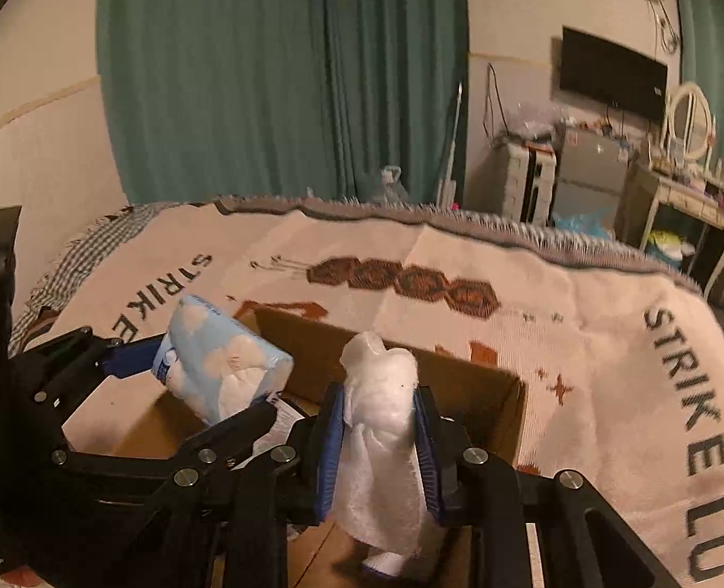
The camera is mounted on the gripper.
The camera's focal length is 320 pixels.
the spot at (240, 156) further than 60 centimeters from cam Yes.
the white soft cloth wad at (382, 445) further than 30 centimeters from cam No.
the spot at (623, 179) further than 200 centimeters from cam No.
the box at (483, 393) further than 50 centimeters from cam No.
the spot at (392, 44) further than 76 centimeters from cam Yes.
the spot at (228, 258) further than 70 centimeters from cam No.
